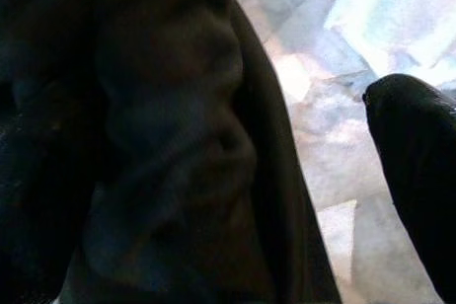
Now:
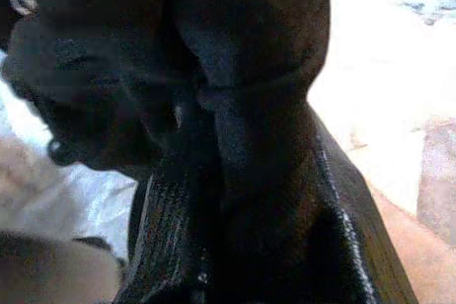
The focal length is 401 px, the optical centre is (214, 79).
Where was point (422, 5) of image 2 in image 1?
[351, 83]
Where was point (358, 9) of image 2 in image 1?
[296, 84]
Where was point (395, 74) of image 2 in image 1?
[328, 145]
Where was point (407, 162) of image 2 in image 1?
[340, 228]
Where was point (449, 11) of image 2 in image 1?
hidden
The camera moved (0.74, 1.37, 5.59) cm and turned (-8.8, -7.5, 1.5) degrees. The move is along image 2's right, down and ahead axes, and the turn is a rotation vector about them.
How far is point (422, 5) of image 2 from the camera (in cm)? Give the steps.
Match in image 1: (351, 83)
Lens distortion: small
With the camera's turn undone = (351, 83) rotated by (8.8, 7.5, -1.5) degrees = (414, 15)
Disparity in y = 15 − 5 = 10 px
Pixels from centre = 15 − 79 = -64 px
Depth = (focal length × move down − pixels from centre × move ahead) / disparity = (401 × 1.37 − (-64) × 5.59) / 10 = (549.37 − (-357.76)) / 10 = 907.13 / 10 = 90.7 cm
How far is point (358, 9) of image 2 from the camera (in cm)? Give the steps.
Match in image 1: (296, 84)
Lens distortion: small
With the camera's turn undone = (296, 84) rotated by (8.8, 7.5, -1.5) degrees = (353, 18)
Disparity in y = 18 − 9 = 9 px, too small to triangulate
Estimated depth ≈ 90.7 cm
